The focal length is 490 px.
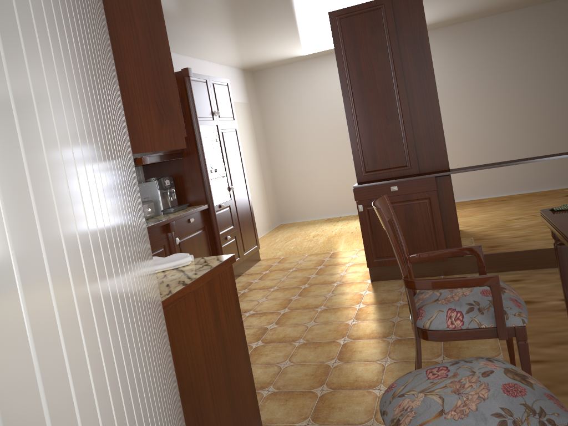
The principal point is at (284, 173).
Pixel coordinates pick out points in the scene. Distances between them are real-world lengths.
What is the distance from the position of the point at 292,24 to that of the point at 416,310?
402 centimetres

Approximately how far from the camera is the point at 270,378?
102 inches

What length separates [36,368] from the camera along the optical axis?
0.22 m

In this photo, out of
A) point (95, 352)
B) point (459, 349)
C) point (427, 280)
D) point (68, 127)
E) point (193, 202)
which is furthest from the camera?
point (193, 202)

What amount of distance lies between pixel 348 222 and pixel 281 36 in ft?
9.05

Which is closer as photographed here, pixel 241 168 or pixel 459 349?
pixel 459 349

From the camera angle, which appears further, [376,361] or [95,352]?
[376,361]

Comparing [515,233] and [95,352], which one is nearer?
[95,352]

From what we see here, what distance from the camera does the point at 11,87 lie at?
0.89ft

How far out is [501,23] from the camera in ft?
21.7

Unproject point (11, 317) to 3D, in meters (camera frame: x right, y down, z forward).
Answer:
(-0.11, 0.06, 0.20)

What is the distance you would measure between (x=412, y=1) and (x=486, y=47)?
3446 millimetres

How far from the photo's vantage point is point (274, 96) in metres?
7.69

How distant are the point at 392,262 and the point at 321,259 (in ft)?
4.12

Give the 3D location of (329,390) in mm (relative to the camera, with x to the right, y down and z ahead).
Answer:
(222, 1048, 2374)

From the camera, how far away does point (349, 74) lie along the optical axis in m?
3.95

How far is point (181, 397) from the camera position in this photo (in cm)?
147

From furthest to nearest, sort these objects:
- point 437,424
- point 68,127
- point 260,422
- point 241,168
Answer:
point 241,168 > point 260,422 > point 437,424 > point 68,127

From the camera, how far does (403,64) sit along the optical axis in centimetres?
384

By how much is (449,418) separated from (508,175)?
21.0 feet

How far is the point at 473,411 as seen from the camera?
1.03m

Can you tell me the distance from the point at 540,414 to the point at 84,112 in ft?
3.43

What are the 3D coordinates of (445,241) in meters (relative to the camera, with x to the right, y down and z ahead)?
(1.24, 0.52, 3.76)
